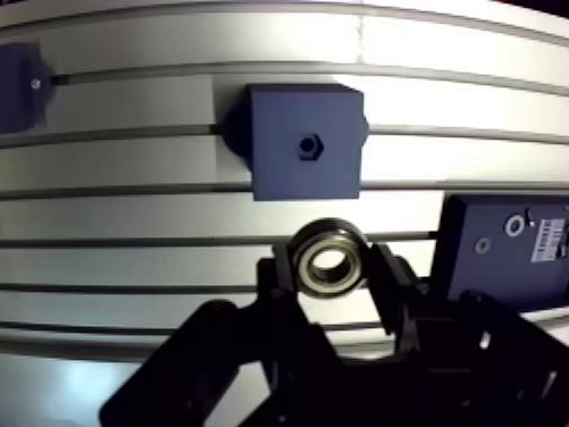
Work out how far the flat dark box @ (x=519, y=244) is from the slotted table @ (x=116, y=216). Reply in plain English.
The direct distance between the flat dark box @ (x=519, y=244) and the slotted table @ (x=116, y=216) works out to 39.9 cm.
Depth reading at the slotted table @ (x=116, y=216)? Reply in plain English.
Along the camera's viewing axis, the slotted table @ (x=116, y=216) is 36.5 cm out.
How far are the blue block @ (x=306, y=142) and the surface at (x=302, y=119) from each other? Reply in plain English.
The surface at (x=302, y=119) lies at a distance from the blue block @ (x=306, y=142) of about 2.2 cm.
